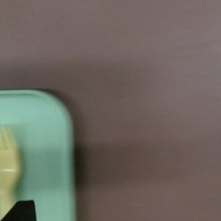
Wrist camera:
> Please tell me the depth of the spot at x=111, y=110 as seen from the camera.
It's 31.2 centimetres away.
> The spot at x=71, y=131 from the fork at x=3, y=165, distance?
My estimate is 6.4 centimetres.
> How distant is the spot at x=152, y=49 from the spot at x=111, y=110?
It's about 6.5 centimetres.
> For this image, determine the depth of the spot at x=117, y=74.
Somewhere near 30.8 centimetres.
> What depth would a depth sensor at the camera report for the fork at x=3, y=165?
That's 32.1 centimetres.
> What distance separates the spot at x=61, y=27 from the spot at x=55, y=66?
It comes to 3.5 centimetres.
